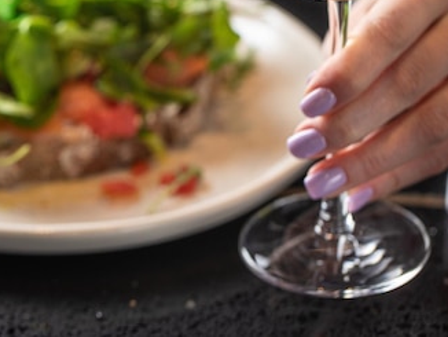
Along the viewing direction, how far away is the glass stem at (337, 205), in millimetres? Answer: 737 millimetres
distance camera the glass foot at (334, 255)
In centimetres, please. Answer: 73.1 centimetres
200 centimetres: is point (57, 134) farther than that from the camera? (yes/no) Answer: no
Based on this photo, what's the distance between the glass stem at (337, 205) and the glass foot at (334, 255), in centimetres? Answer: 1.9 centimetres
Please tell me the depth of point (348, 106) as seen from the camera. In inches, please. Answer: 27.9 inches
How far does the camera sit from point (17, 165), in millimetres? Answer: 788 millimetres
